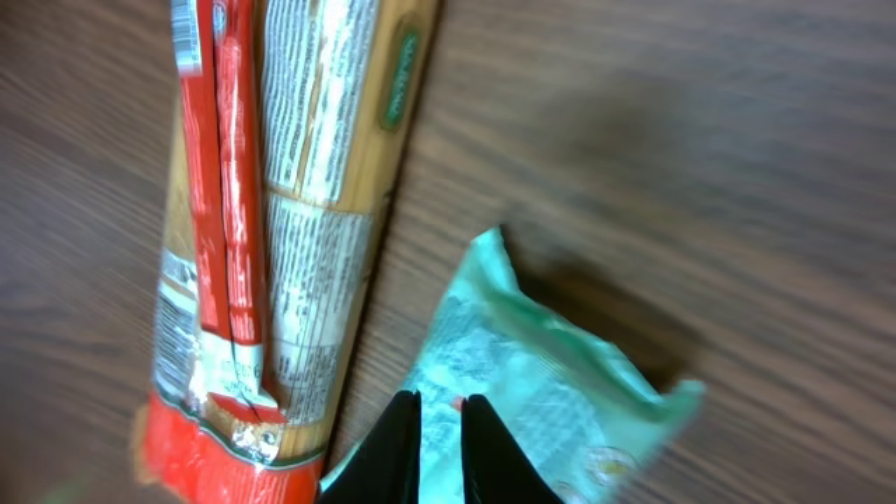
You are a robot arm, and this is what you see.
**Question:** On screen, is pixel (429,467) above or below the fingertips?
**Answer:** below

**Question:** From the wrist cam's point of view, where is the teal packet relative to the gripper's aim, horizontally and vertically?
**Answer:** 4.1 cm to the right; 2.4 cm down

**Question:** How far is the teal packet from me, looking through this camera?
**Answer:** 12.6 cm

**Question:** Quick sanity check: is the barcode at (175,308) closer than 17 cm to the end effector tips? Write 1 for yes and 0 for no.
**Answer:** 1

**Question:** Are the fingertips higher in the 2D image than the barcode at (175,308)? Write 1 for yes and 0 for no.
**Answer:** 0

